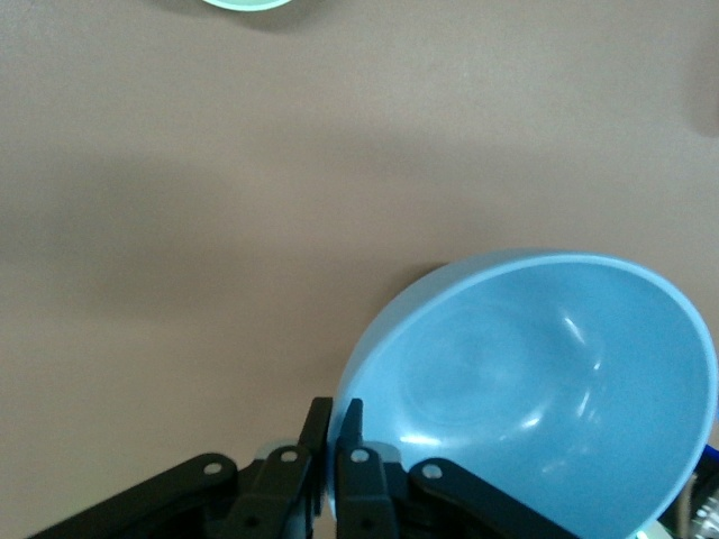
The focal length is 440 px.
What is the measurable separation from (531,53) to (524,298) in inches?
13.21

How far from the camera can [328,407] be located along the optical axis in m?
0.152

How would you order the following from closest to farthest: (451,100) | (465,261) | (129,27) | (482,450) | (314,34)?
(465,261), (482,450), (129,27), (314,34), (451,100)

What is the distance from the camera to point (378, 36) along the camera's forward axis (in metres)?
0.362

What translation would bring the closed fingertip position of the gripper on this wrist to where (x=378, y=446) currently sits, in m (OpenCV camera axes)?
(0.015, -0.009, -0.030)

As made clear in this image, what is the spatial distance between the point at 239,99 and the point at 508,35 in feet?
0.815

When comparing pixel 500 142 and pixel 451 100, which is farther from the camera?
pixel 500 142

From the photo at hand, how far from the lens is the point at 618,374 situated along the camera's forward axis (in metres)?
0.169

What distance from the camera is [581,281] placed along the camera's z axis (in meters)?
0.156

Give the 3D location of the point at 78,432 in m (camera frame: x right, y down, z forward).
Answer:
(-0.283, 0.158, 0.428)

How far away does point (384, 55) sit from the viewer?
1.213 ft

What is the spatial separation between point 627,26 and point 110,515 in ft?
1.788

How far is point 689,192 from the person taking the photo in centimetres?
54.1

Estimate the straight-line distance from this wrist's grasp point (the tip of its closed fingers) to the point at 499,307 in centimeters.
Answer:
8.2

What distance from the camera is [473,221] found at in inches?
18.24

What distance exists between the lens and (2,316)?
364 mm

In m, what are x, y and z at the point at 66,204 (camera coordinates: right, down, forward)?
(-0.236, -0.055, 0.344)

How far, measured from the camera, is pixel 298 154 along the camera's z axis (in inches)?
15.05

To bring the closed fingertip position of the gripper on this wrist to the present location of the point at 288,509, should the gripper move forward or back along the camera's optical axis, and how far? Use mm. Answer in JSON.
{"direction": "back", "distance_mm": 74}

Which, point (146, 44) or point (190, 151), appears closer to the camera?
point (146, 44)

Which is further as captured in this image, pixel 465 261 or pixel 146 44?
pixel 146 44

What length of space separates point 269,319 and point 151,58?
0.806ft

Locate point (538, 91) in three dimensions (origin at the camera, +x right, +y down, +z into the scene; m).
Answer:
(0.172, -0.180, 0.425)

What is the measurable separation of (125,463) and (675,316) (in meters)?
0.513

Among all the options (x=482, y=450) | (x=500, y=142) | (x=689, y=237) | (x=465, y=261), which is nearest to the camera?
(x=465, y=261)

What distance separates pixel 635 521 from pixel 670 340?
0.068 metres

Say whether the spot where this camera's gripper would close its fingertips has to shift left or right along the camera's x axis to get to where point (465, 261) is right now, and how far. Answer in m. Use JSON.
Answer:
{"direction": "right", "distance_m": 0.045}
